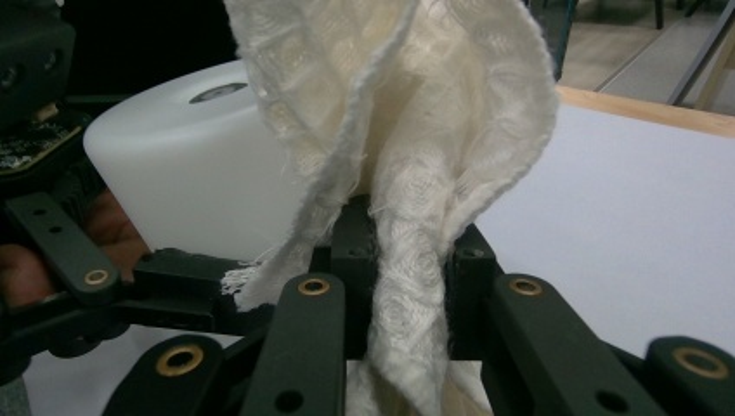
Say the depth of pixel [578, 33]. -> approx. 2.60 m
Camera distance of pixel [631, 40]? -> approx. 2.39 m
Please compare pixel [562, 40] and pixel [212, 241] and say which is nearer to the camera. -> pixel [212, 241]
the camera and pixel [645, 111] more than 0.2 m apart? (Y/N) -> Y
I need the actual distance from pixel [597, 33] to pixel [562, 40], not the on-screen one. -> approx. 1.16 m
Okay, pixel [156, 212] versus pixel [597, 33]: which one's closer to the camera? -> pixel [156, 212]
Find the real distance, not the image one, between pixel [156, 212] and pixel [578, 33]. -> approx. 3.16 m
